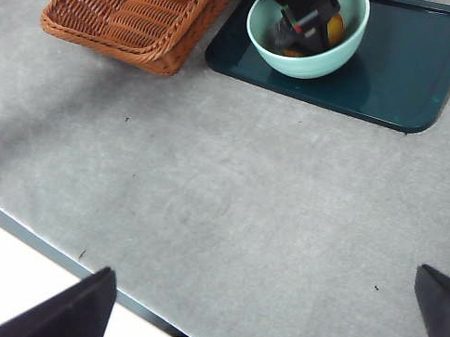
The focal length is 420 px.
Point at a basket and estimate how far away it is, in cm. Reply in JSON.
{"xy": [112, 10], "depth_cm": 55.0}
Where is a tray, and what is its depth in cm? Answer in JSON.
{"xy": [395, 84], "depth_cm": 41.9}
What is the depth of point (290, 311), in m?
0.341
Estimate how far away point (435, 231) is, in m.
0.348
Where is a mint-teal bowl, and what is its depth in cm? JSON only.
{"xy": [265, 12], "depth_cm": 43.6}
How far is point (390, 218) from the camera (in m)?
0.361
